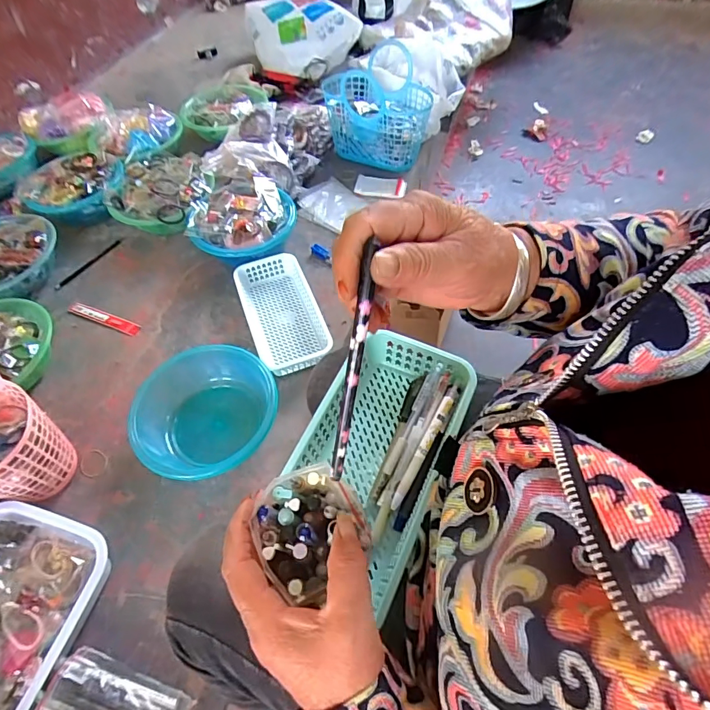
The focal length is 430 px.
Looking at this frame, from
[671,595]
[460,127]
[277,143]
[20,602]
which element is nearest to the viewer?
[671,595]

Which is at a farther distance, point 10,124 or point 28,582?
point 10,124

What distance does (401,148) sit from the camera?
3.538 feet

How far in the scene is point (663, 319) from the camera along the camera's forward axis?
155mm

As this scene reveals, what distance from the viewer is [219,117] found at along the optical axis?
3.954 ft

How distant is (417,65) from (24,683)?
1.53 m

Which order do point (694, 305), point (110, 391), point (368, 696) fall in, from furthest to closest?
point (110, 391) → point (368, 696) → point (694, 305)

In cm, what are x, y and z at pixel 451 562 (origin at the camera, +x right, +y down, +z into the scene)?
(5.1, 10.9, 22.7)

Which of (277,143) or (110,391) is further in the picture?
(277,143)

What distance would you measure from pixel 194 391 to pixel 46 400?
27.7 centimetres

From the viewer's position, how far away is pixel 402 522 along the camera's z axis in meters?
0.39

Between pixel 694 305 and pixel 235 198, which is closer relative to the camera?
pixel 694 305

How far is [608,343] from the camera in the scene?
16.8 cm

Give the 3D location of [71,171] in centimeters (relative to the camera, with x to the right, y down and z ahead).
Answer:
(-68.5, -44.2, 104.0)

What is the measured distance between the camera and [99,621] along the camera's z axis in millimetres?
584

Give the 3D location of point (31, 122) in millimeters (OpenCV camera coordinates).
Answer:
(-896, -643, 1191)

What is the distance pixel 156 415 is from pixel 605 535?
69.8 cm

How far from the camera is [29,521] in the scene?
0.60 metres

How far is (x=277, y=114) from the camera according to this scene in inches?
43.89

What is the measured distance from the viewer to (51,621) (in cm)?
53.5

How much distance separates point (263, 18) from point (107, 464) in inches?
64.54

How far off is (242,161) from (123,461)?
722mm

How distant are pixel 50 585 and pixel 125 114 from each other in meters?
1.20
